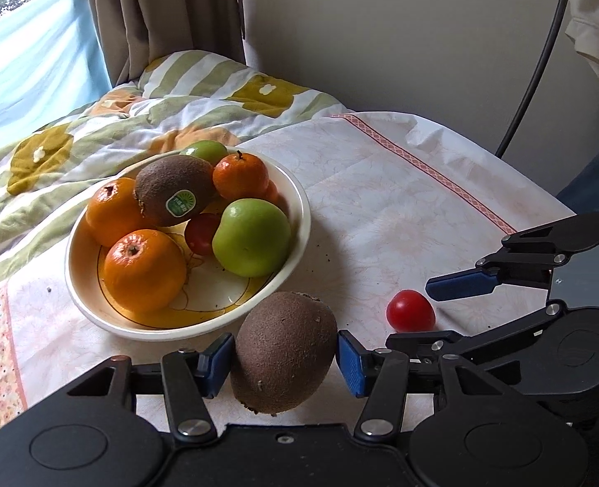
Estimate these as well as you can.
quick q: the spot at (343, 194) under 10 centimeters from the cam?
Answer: no
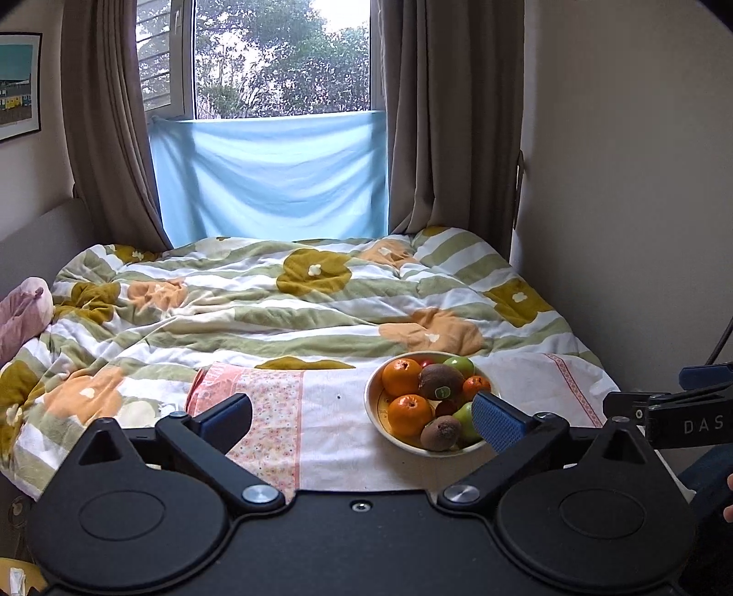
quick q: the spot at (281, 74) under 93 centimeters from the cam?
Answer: no
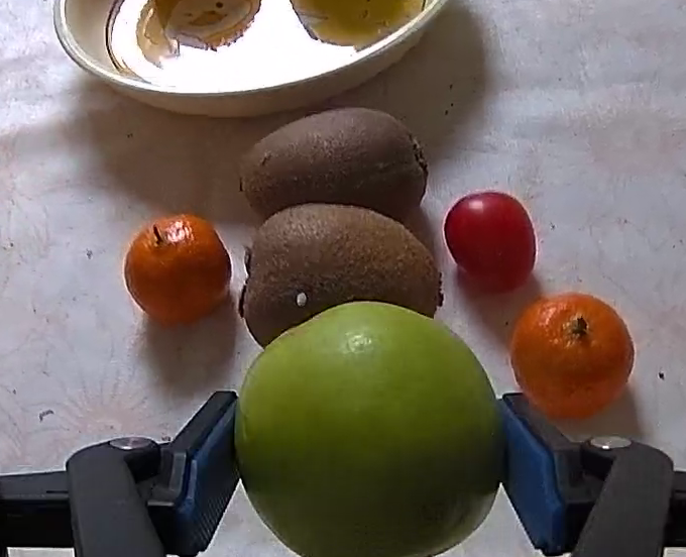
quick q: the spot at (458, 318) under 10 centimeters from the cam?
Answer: no
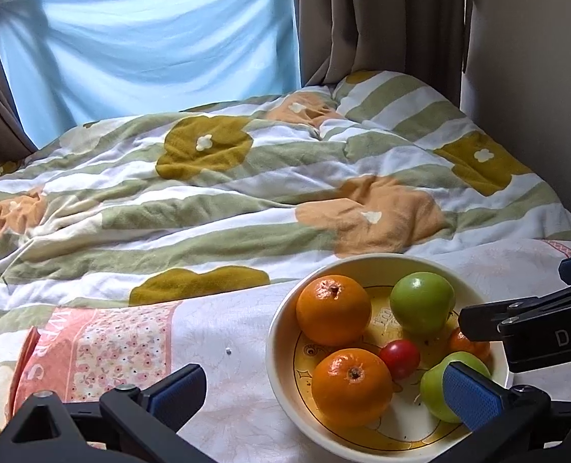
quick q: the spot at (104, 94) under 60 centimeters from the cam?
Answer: no
